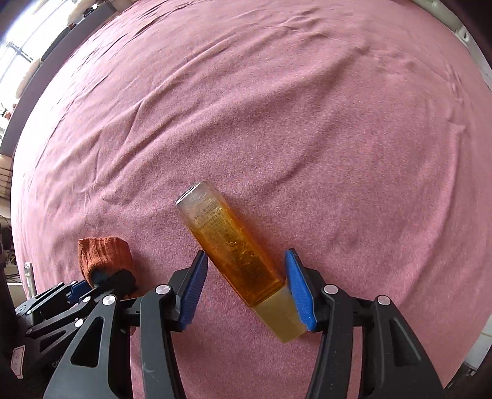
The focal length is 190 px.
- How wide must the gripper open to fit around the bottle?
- 28 millimetres
